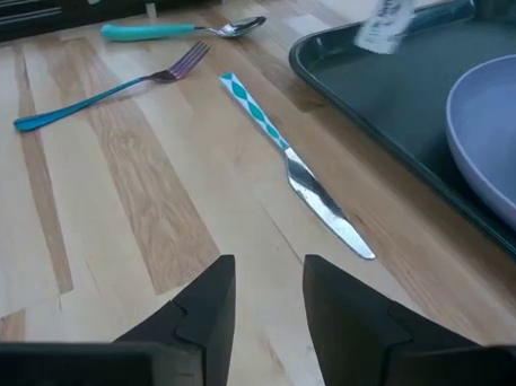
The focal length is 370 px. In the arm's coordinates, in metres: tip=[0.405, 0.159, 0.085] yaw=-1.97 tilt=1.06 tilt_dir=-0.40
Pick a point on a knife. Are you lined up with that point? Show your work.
Knife: pixel (297, 169)
Spot straight below the gripper: (257, 370)
Error right in the image ≈ 0.036 m
Error up in the image ≈ 0.146 m
Image right, in the arm's axes = (cos(yaw), sin(yaw)) = (cos(-1.97), sin(-1.97)) = (-0.389, -0.921)
Image up, in the arm's axes = (-sin(yaw), cos(yaw)) = (0.921, -0.389)
Move = error right × image right + error up × image up = 0.036 × (-0.389, -0.921) + 0.146 × (0.921, -0.389) = (0.120, -0.090) m
Target = tip + move = (0.405, 0.159) + (0.120, -0.090) = (0.525, 0.069) m
Distance to move = √(0.120² + (-0.090)²) = 0.150 m
Lined up (within 0.02 m)? 0.150 ≥ 0.02, so no
